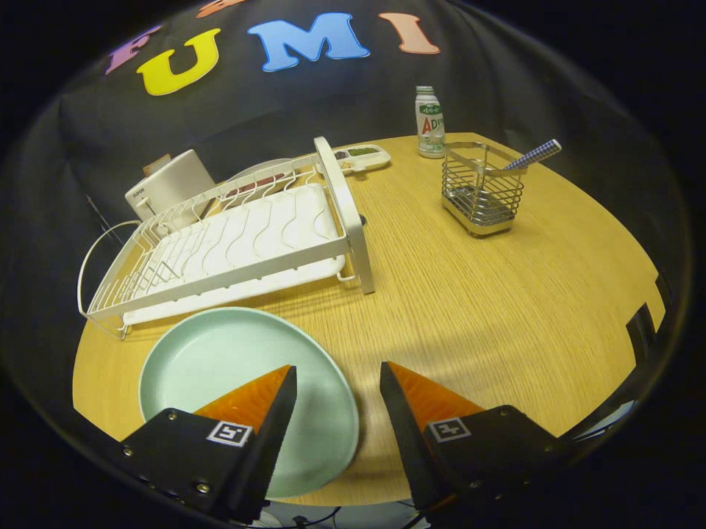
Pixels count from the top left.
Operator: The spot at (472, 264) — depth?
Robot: around 247 mm
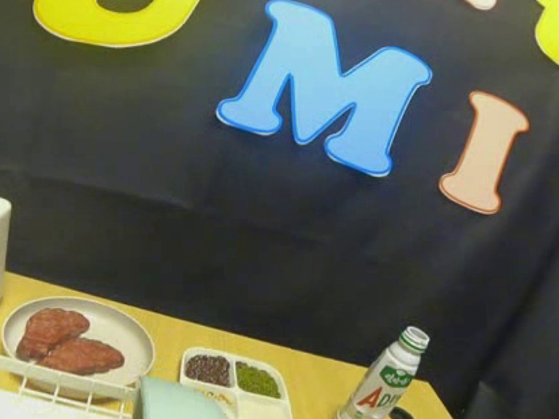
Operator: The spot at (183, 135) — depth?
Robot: around 759 mm
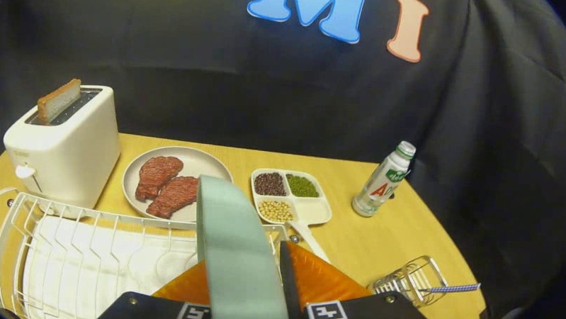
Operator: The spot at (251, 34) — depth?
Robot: around 513 mm
